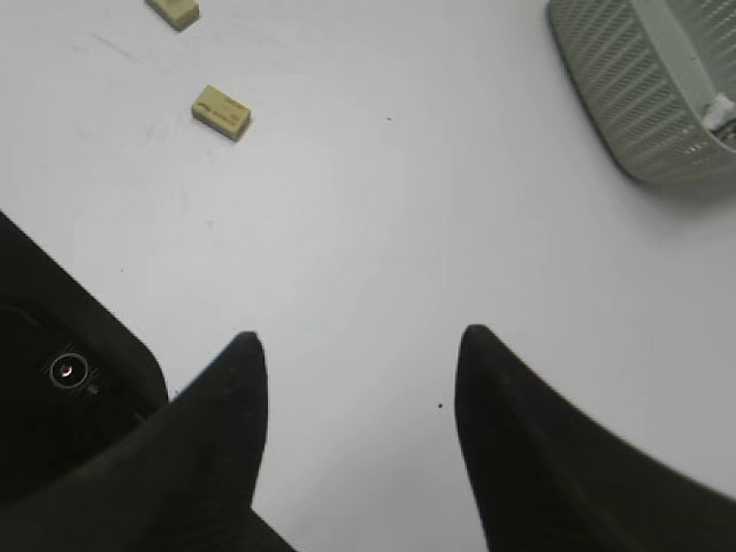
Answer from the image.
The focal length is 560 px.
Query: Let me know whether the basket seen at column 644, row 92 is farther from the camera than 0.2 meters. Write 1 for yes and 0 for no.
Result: 1
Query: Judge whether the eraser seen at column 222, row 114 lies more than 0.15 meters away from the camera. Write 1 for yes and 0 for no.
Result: 1
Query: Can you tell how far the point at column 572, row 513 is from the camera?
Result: Close to 0.064 meters.
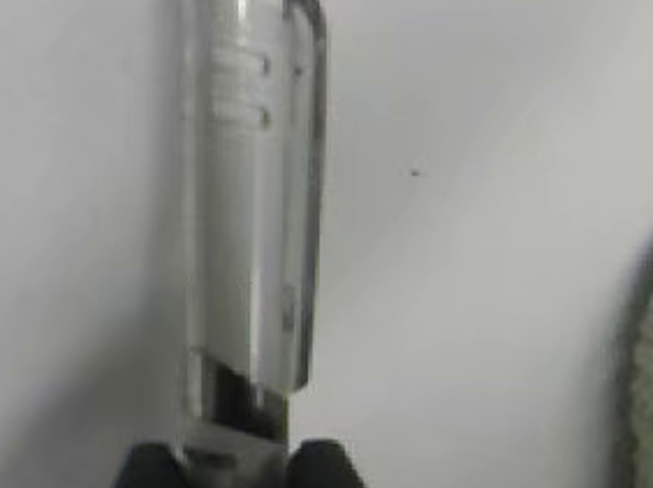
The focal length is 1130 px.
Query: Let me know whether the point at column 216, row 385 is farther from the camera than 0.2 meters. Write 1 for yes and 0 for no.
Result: 0
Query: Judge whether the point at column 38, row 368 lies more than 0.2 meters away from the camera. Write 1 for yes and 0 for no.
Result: 0
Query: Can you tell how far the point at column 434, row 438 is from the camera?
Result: Close to 0.155 meters.
